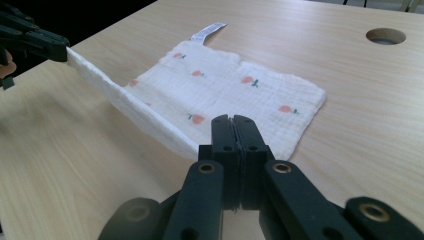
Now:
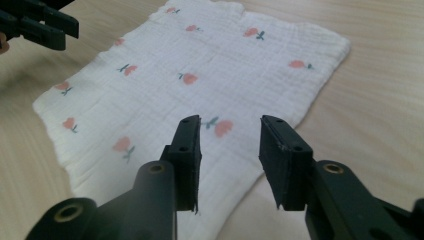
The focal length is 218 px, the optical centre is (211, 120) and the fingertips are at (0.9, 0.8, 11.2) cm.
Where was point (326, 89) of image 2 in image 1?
[308, 130]
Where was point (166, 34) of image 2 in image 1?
[174, 77]
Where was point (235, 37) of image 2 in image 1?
[234, 83]
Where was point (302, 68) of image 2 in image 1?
[289, 113]
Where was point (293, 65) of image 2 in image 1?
[282, 110]
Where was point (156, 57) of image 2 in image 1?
[167, 98]
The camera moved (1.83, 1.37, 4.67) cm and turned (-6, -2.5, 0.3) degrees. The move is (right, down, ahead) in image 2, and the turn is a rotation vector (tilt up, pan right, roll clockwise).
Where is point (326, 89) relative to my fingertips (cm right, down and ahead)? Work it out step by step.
Match in image 1: (308, 130)
Lens distortion: small
Without the rotation = (308, 130) rotated by (6, 2.5, -0.3) degrees = (320, 107)
Disparity in y = 107 - 89 = 18 px
Pixels from centre = 107 - 120 = -13 px
Depth = (focal length · move down - pixels from centre · move ahead) / disparity = (218 · 1.37 - (-13) · 4.67) / 18 = (298.66 - (-60.71)) / 18 = 359.37 / 18 = 20.0 cm
Right of the camera ≈ 10.7 cm
Down from the camera ≈ -2.9 cm
Offset = (right, down, depth) - fingertips = (10.7, -2.9, 20.0) - (0.9, 0.8, 11.2) = (9.8, -3.7, 8.8) cm
Is that point where the fingertips would close? no
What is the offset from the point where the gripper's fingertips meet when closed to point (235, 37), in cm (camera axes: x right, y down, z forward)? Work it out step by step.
Match in image 1: (234, 83)
Lens distortion: small
Without the rotation = (234, 83) rotated by (6, 2.5, -0.3) degrees = (244, 59)
Disparity in y = 59 - 37 = 22 px
Pixels from centre = 59 - 120 = -61 px
Depth = (focal length · move down - pixels from centre · move ahead) / disparity = (218 · 1.37 - (-61) · 4.67) / 22 = (298.66 - (-284.87)) / 22 = 583.53 / 22 = 26.5 cm
Right of the camera = (x - centre x) · depth / focal length = (235 - 211) · 26.5 / 218 = 2.9 cm
Down from the camera = (y - centre y) · depth / focal length = (37 - 120) · 26.5 / 218 = -10.1 cm
Offset = (right, down, depth) - fingertips = (2.9, -10.1, 26.5) - (0.9, 0.8, 11.2) = (2.0, -10.9, 15.3) cm
Is that point where the fingertips would close? no
